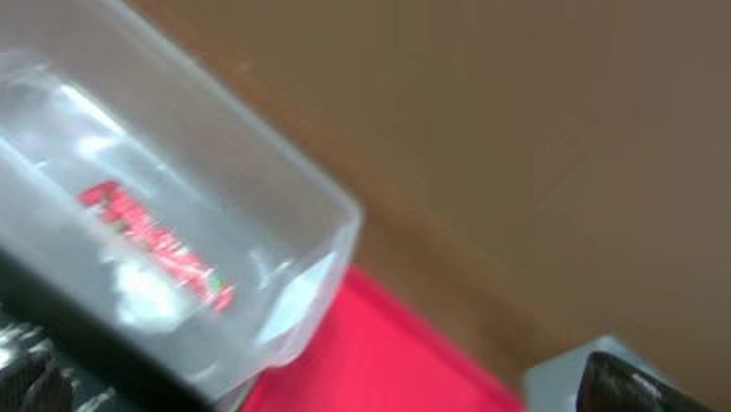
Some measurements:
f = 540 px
So how far is the point at (651, 196) from the point at (380, 115) (cm)? Use a full sentence.
The distance of the point at (651, 196) from the point at (380, 115) is about 33.9 cm.
Which is nearer to us in this shot, the point at (342, 307) or the point at (260, 96)? Use a full sentence.
Of the point at (342, 307) and the point at (260, 96), nearest the camera position is the point at (342, 307).
Depth to the point at (449, 10), please. I need it in cm. Use a full sentence.
Measured from the camera, the point at (449, 10) is 59.4 cm away.
Camera-to-point at (380, 115) range (cm)? Use a full sentence.
The camera sees the point at (380, 115) at a depth of 67.3 cm.
How much distance separates the camera from the point at (669, 210) (cm)? Use a full sentence.
The photo places the point at (669, 210) at a depth of 66.8 cm.
